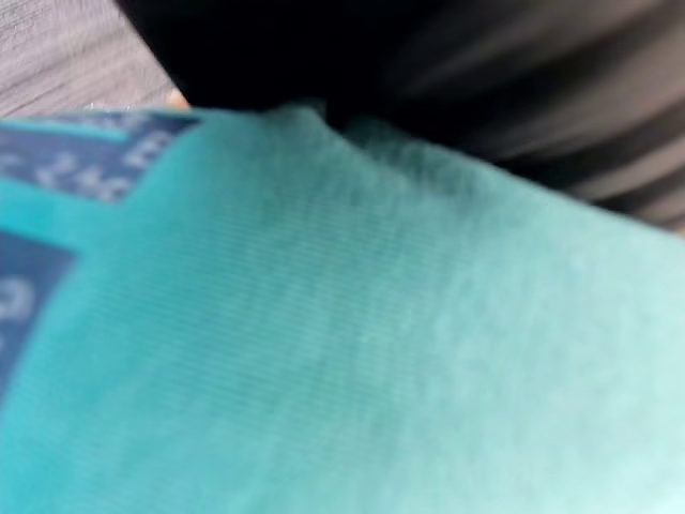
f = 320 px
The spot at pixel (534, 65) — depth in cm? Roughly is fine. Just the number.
6
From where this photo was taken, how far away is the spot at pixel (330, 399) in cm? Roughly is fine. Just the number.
6
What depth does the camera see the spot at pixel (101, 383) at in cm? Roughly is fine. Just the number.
5
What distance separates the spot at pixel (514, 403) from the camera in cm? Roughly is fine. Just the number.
6
